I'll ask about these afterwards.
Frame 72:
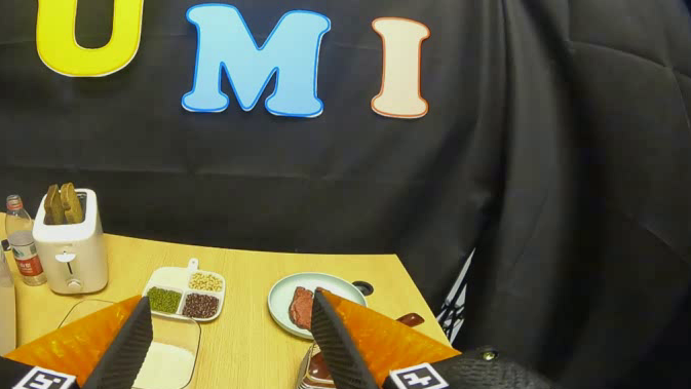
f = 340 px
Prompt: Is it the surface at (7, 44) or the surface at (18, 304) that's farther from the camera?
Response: The surface at (7, 44) is further away.

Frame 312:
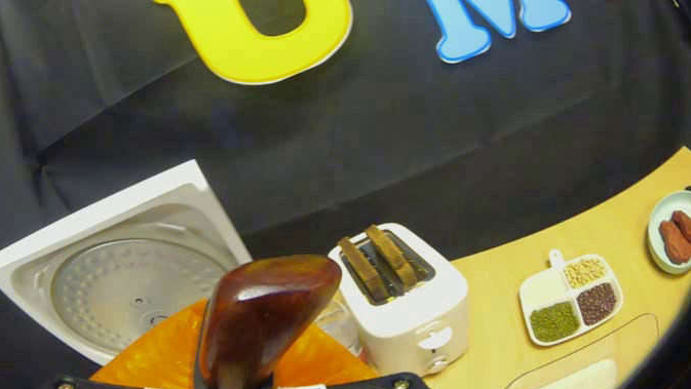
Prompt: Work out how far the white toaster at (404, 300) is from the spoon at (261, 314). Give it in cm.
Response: Estimated: 30.2 cm.

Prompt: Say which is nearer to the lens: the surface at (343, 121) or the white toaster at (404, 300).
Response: Closer: the white toaster at (404, 300)

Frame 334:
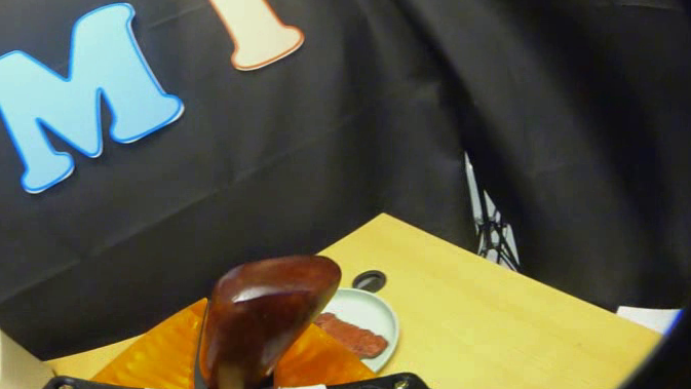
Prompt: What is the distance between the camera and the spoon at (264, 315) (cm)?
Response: Approximately 6.7 cm.

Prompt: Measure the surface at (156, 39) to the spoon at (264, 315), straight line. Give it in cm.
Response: Around 62.2 cm, point to point.

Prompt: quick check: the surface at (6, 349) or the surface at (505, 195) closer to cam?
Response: Should be the surface at (6, 349).

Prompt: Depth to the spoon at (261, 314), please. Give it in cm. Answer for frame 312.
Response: Roughly 6.7 cm from the viewpoint.

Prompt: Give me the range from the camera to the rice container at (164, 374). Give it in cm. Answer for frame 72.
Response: It's 38.0 cm away.

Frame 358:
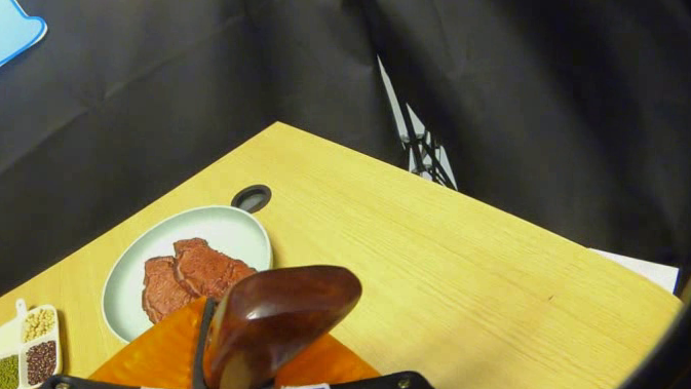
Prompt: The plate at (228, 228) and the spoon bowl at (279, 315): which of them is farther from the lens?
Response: The more distant is the plate.

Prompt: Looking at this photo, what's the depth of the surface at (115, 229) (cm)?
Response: Looks like 40.7 cm.

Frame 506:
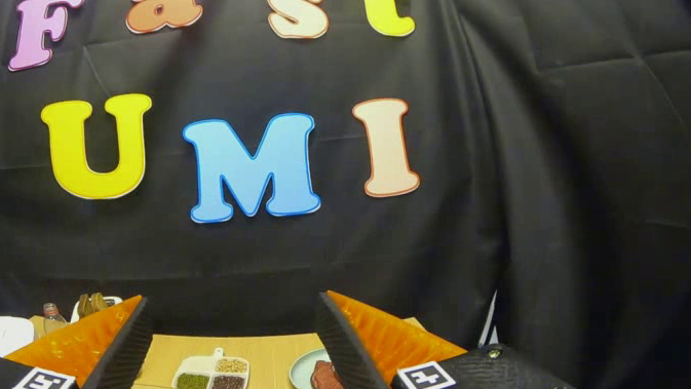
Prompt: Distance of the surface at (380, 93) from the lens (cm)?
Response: The depth is 93.7 cm.

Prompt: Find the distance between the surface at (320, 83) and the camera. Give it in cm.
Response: 88.2 cm from the camera.

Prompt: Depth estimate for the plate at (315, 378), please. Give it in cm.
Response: The depth is 59.9 cm.

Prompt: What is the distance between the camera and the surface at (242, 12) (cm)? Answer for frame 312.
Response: Roughly 47.7 cm.

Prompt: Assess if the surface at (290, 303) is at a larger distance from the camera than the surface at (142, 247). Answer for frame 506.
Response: Yes.

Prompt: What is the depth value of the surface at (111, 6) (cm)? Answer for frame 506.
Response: Around 66.2 cm.

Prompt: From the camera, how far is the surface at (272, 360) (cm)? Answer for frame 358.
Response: 7.4 cm or so.

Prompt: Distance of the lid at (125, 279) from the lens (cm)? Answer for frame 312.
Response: Somewhere near 22.6 cm.

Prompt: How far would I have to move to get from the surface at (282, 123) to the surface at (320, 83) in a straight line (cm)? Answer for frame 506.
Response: roughly 17.4 cm

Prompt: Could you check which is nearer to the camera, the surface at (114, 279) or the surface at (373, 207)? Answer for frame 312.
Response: The surface at (114, 279) is nearer the lens.

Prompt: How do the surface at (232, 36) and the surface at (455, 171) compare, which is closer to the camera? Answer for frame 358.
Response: The surface at (232, 36), it seems.

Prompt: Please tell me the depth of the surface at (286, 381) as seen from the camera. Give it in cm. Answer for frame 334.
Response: Estimated at 8.5 cm.

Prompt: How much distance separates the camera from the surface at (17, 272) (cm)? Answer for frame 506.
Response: I'd estimate 59.0 cm.

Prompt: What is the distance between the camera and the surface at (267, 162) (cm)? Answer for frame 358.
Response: 46.1 cm, roughly.

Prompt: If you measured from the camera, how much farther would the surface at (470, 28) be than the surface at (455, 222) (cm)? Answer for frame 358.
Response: Approximately 17.9 cm.

